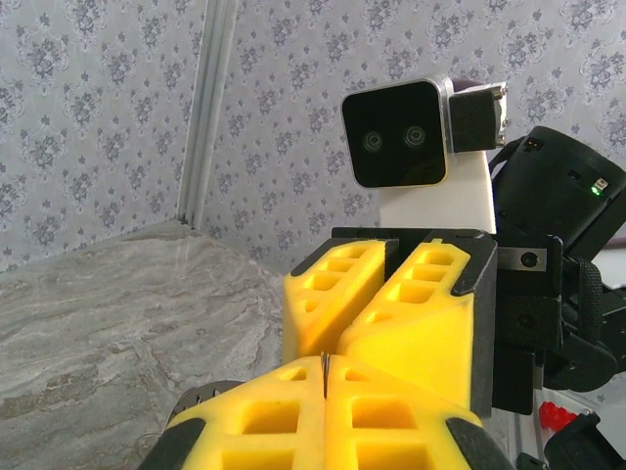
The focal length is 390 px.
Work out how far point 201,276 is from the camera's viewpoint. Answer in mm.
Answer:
671
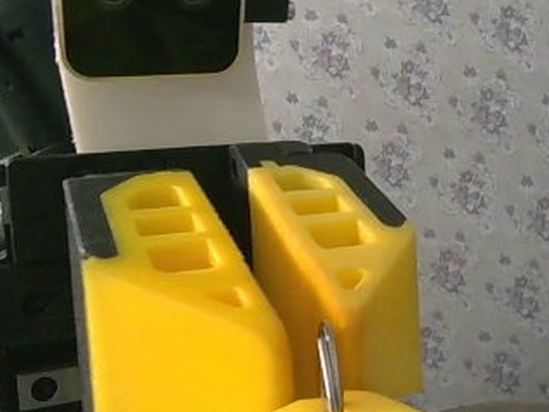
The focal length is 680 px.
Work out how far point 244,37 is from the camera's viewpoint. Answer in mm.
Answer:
175
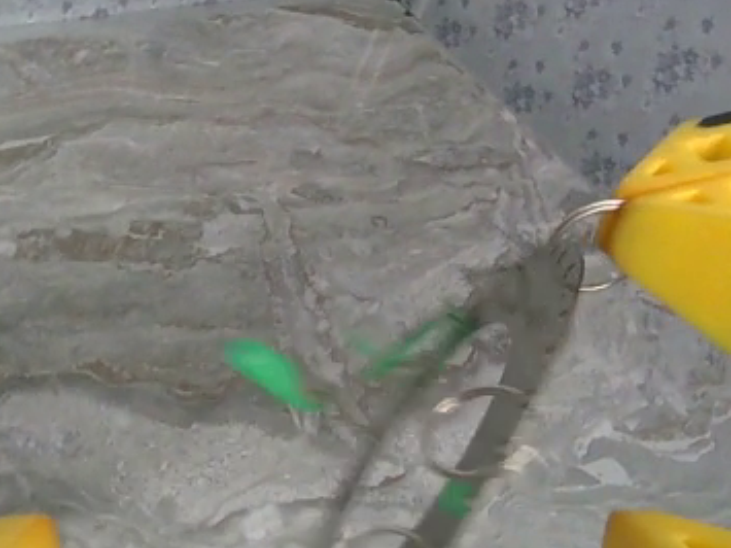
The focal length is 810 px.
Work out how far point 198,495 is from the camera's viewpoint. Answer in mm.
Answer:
420
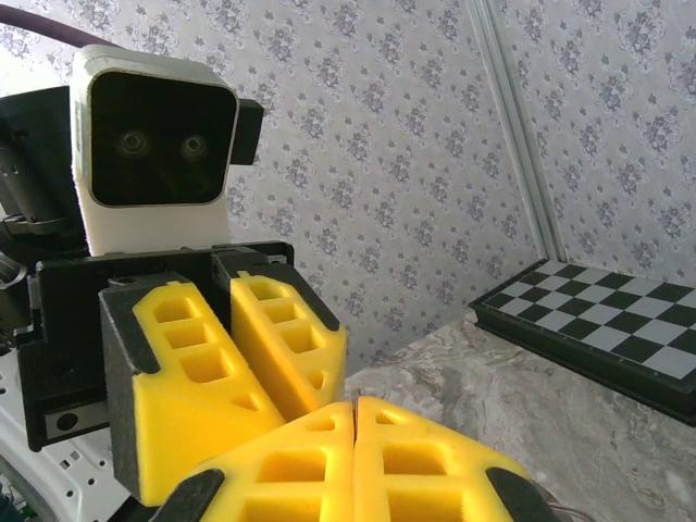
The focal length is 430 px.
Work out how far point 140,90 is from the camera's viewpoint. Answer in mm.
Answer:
122
